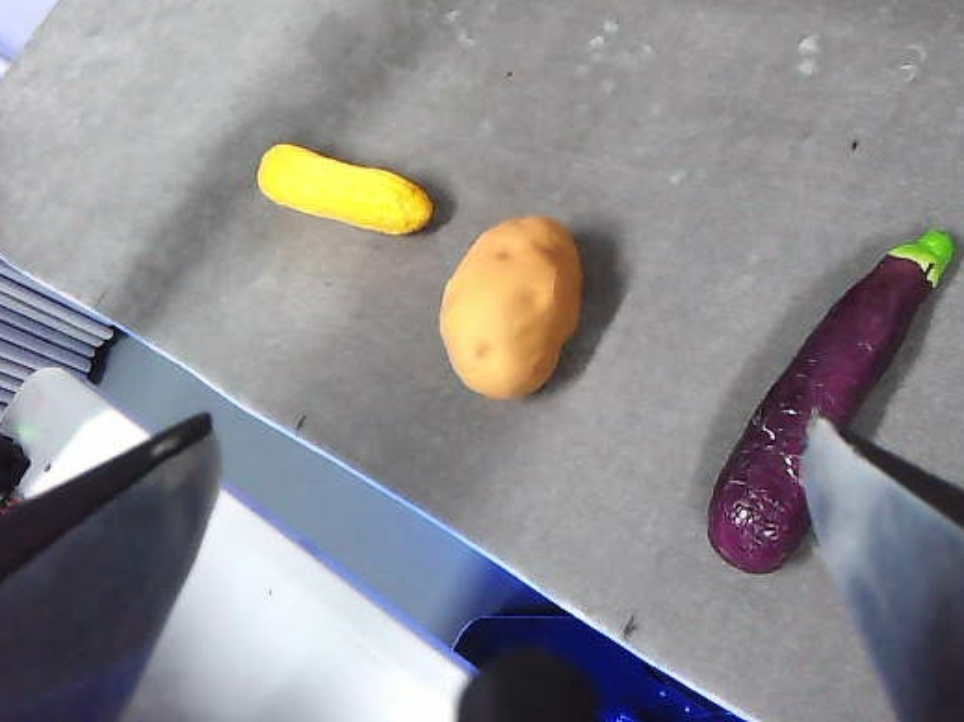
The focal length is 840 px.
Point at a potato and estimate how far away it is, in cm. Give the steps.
Position in the image: (509, 307)
Edges: (510, 219), (510, 398)
Size in the image = 398 - 219 = 179 px
Real size: about 8.7 cm
Distance from the camera = focal length * real size / size in the image = 840 * 8.7 / 179 = 40.8 cm
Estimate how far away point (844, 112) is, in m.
0.417
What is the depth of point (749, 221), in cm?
41.3
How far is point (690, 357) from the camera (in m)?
0.397
